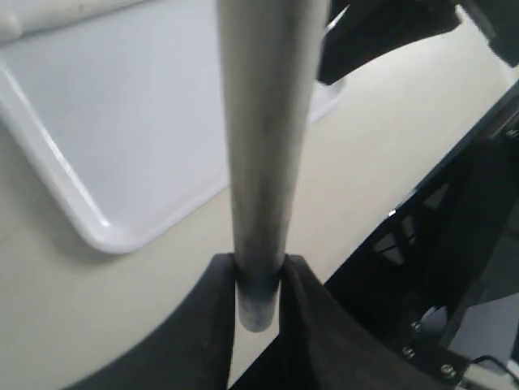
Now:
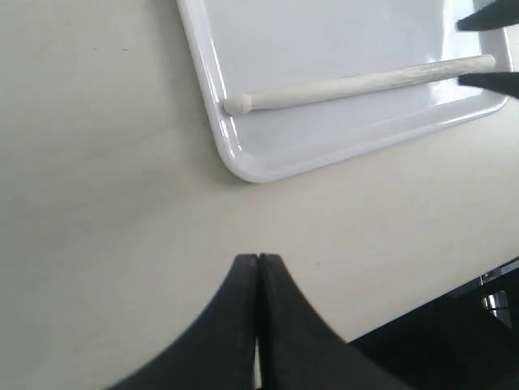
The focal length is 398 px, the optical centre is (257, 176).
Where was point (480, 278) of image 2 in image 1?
[357, 249]
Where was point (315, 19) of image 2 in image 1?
[141, 72]
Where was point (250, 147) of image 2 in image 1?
[114, 218]
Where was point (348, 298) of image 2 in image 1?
hidden
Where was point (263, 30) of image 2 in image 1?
[89, 100]
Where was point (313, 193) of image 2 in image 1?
[191, 237]
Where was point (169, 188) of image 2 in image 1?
[38, 290]
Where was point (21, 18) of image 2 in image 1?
out of view
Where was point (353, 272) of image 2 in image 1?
hidden
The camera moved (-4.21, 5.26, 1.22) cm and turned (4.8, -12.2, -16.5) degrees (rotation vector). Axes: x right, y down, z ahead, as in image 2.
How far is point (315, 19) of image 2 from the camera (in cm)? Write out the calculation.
Same point in image 1: (141, 72)
Lens distortion: small
With the camera's turn undone = (141, 72) rotated by (-4.8, 12.2, 16.5) degrees = (257, 94)
Shift in y = 94 - 19 = 75 px
Pixels from centre = 94 - 176 = -82 px
Depth = (focal length * move down - pixels from centre * move ahead) / shift = (398 * 5.26 - (-82) * 1.22) / 75 = (2093.48 - (-100.04)) / 75 = 2193.52 / 75 = 29.2 cm
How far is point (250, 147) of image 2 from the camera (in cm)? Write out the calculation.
Same point in image 1: (114, 218)
Lens distortion: small
With the camera's turn undone = (114, 218) rotated by (-4.8, 12.2, 16.5) degrees = (192, 220)
Shift in y = 220 - 147 = 73 px
Pixels from centre = 220 - 176 = 44 px
Depth = (focal length * move down - pixels from centre * move ahead) / shift = (398 * 5.26 - 44 * 1.22) / 73 = (2093.48 - 53.68) / 73 = 2039.8 / 73 = 27.9 cm
